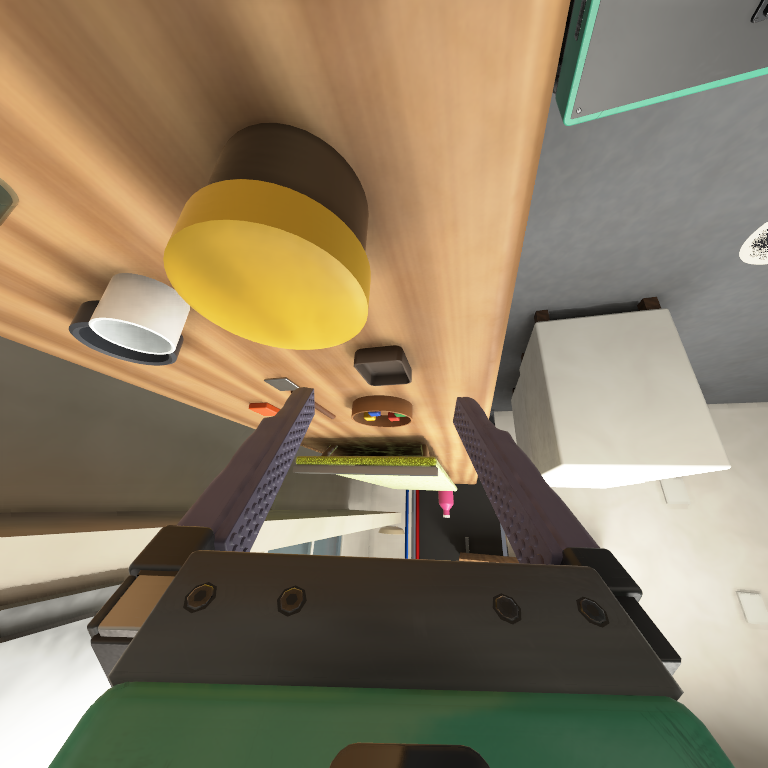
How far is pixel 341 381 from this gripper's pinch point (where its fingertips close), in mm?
329

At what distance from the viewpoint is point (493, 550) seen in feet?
9.24

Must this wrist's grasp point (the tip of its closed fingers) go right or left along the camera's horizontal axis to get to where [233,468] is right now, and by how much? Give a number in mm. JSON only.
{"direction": "left", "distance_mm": 50}

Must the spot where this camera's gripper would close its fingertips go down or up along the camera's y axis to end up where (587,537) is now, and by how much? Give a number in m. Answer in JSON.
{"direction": "down", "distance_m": 0.029}

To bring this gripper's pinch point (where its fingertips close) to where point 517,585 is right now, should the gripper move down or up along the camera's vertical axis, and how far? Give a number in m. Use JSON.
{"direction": "down", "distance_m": 0.025}

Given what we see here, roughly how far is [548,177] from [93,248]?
1.23m

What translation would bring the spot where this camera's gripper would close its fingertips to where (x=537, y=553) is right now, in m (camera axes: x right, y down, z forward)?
(0.041, 0.034, -0.088)

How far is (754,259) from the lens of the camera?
1.24m

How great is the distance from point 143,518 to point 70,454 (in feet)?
1.11

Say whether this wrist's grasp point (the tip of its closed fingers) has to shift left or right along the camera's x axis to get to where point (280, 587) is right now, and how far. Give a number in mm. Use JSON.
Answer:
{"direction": "left", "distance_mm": 19}

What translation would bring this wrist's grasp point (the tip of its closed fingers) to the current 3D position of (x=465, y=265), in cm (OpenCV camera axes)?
(6.8, -11.2, 7.5)

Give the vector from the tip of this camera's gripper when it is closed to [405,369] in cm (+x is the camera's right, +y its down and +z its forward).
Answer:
(2.8, -3.1, 21.1)

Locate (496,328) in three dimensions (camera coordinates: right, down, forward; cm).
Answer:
(12.7, -6.3, 32.7)

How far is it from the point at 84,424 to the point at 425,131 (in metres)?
1.19

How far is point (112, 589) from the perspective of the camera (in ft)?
1.53

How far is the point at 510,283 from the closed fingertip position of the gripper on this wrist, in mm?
184

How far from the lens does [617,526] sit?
2642 millimetres

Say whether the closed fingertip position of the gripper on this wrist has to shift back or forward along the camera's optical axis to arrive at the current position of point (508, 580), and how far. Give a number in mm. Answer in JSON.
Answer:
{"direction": "back", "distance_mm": 113}

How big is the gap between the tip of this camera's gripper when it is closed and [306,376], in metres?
0.33

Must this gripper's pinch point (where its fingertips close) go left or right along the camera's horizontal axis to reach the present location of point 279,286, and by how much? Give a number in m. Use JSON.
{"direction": "left", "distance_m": 0.055}
